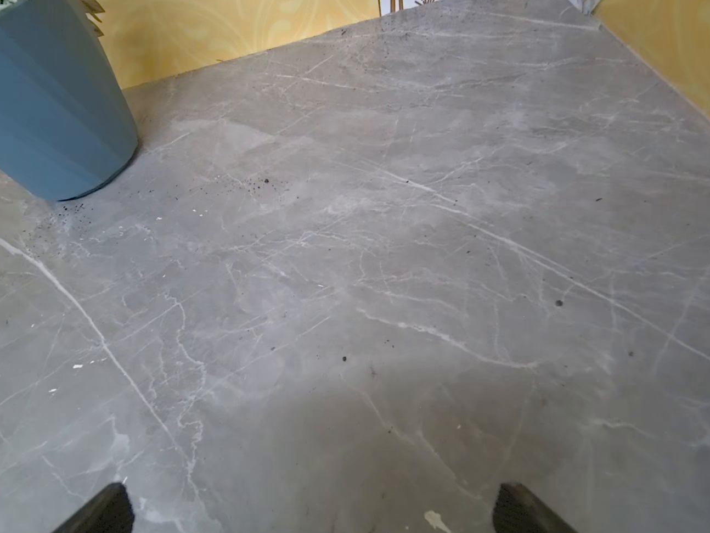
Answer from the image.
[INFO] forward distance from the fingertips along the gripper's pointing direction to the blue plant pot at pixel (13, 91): 21.7cm
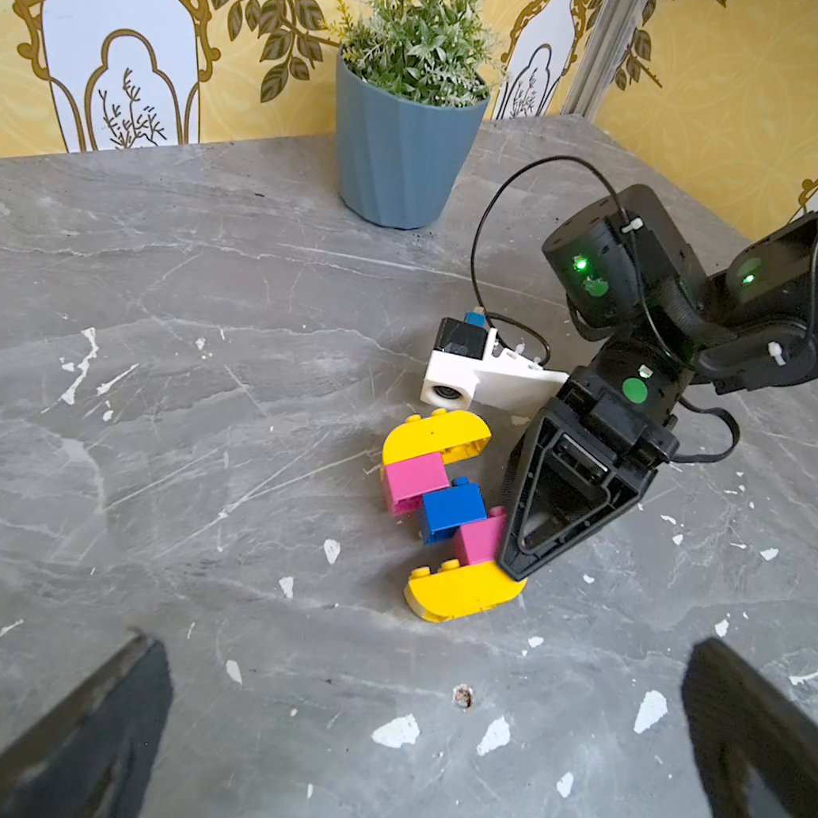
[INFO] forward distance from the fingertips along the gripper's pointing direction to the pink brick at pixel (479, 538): 14.6cm
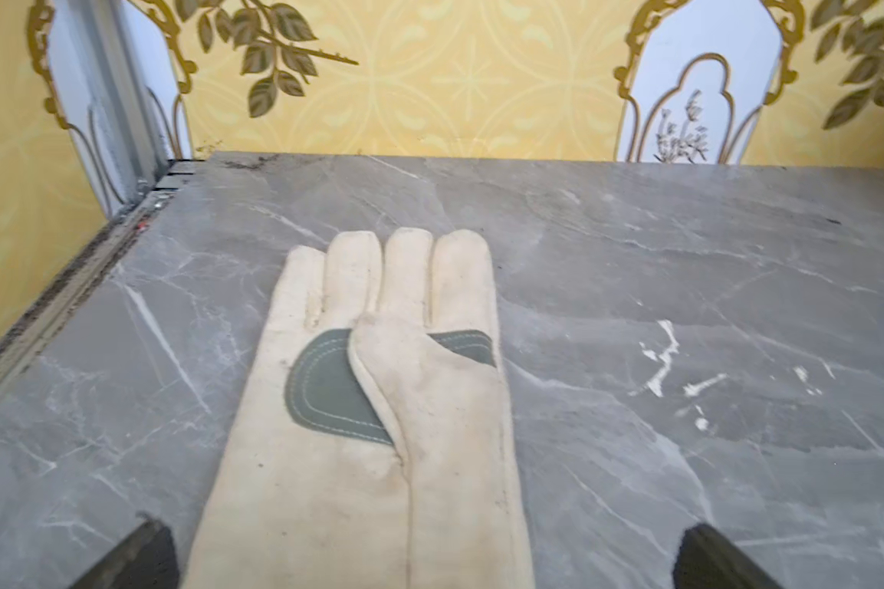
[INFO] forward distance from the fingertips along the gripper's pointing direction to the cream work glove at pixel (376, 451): 10.7cm
